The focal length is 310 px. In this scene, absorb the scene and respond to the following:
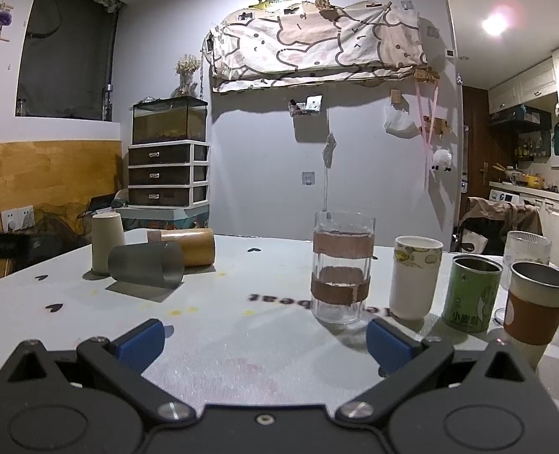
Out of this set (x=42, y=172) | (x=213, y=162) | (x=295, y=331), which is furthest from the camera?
(x=213, y=162)

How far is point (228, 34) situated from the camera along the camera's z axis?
4.304 ft

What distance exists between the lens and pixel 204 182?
144.3 centimetres

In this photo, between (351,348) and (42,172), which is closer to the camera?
(351,348)

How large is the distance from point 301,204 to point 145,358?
4.360 ft

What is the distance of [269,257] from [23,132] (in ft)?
3.894

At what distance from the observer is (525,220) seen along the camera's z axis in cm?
110.7

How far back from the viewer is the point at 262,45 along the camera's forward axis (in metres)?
1.284

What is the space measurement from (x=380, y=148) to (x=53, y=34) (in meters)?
1.693

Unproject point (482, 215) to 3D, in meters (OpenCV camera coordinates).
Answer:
(0.890, -0.063, 1.161)

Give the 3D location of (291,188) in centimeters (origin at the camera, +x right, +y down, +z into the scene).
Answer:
(5.6, -17.3, 141.6)

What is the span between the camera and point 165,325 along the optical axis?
1.194 feet

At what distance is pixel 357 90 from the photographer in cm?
125.3

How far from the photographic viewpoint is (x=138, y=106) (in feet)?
4.327

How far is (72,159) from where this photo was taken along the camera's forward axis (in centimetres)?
124.3

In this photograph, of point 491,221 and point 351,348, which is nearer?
point 351,348

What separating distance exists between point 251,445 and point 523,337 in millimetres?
335

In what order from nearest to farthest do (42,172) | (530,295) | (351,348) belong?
(530,295), (351,348), (42,172)

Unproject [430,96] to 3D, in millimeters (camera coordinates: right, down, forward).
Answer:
(653, -571, 1161)

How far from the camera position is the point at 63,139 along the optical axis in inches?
46.42

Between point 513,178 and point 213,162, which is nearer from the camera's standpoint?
point 213,162

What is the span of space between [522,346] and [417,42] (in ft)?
4.232

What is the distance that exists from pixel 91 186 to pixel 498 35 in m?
2.785
